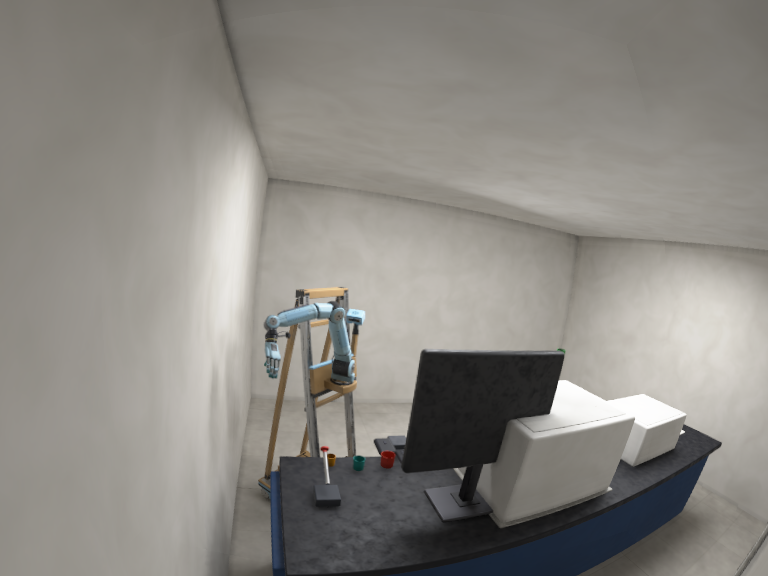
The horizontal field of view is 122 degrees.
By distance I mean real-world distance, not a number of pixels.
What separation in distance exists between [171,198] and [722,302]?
4747 millimetres

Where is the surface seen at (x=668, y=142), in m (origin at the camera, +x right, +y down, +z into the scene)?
(1.228, -0.628, 1.119)

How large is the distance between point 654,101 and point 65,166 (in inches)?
60.09

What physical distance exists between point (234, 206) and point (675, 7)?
2.050 m

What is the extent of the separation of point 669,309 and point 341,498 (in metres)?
4.291

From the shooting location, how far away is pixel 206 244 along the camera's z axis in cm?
128.1

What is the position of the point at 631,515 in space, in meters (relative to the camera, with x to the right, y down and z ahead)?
(1.710, 1.572, 1.713)

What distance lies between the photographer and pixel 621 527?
5.595ft

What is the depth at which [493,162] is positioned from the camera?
2.162 meters

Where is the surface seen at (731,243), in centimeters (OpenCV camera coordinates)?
(368.1, -47.1, 251.6)

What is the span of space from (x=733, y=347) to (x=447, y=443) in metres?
3.669

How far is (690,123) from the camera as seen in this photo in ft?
2.928

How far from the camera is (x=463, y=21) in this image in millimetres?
768

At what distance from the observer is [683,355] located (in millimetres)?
3190

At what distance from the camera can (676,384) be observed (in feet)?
10.562

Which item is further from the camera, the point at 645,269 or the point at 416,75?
the point at 645,269

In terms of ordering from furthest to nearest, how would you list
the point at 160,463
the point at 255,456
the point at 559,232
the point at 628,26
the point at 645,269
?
the point at 559,232 > the point at 645,269 > the point at 255,456 > the point at 160,463 > the point at 628,26

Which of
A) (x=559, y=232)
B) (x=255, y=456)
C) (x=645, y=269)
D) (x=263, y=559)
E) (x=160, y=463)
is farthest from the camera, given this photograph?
(x=559, y=232)

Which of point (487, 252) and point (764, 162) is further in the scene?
point (487, 252)

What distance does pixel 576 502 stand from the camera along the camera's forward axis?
1521mm

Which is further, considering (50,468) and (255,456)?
(255,456)

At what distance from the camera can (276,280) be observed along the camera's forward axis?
13.397 feet

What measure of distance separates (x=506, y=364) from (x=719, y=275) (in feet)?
11.632
